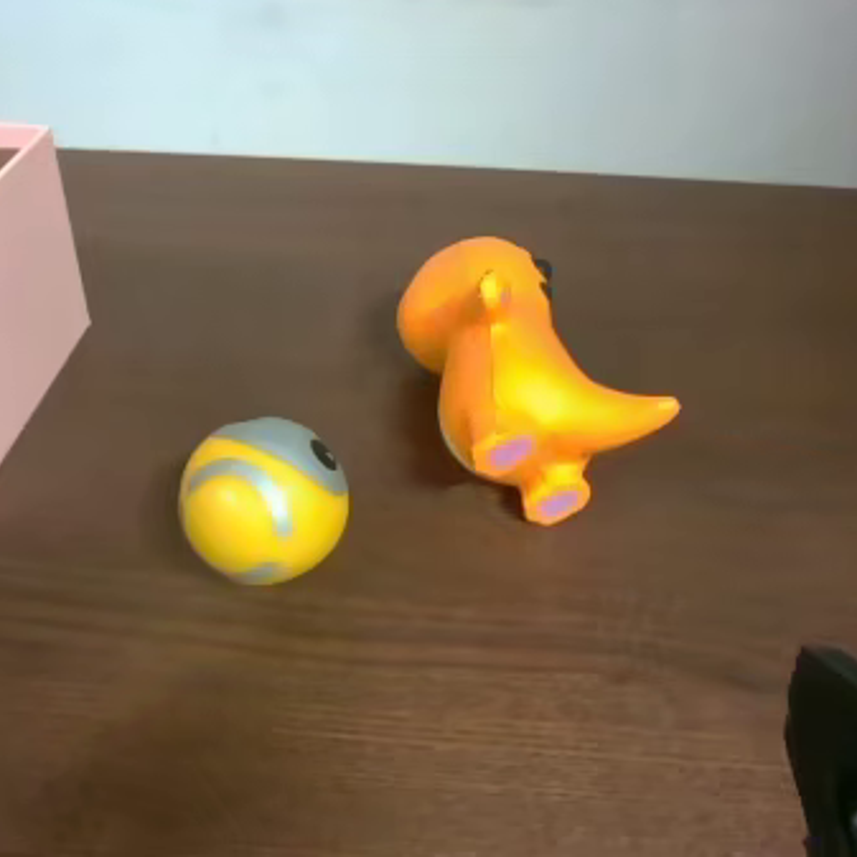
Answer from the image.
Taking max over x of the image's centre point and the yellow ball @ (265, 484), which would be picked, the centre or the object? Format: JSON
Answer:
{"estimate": "the centre"}
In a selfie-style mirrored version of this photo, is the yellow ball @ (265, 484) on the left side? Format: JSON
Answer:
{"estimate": "no"}
